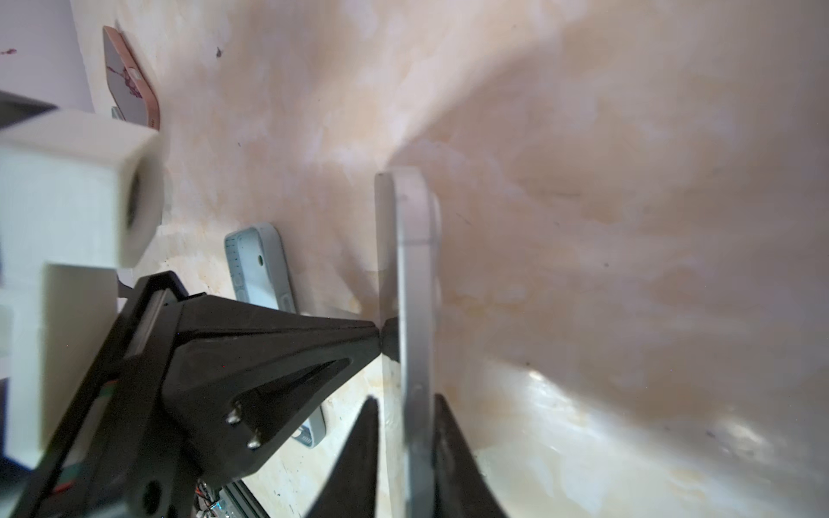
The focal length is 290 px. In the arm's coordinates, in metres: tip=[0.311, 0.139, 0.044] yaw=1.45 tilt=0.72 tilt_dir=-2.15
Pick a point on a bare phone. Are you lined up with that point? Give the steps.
Bare phone: pixel (134, 96)
Where the gripper would land if lowered vertically: (457, 366)
Gap right in the picture ~ -0.388 m
Gap up in the picture ~ 0.165 m
Picture right, in the arm's axes = (cos(yaw), sin(yaw)) = (cos(1.45), sin(1.45)) = (0.121, 0.993)
Picture up, in the arm's axes = (-sin(yaw), cos(yaw)) = (-0.993, 0.121)
Move = gap right * picture right + gap up * picture up = -0.388 * (0.121, 0.993) + 0.165 * (-0.993, 0.121) = (-0.211, -0.365) m
Goal = tip + move = (0.311, 0.139) + (-0.211, -0.365) = (0.100, -0.226) m
Distance to move = sqrt((-0.211)**2 + (-0.365)**2) = 0.422 m
Lined up (within 0.02 m)? 0.422 >= 0.02, so no
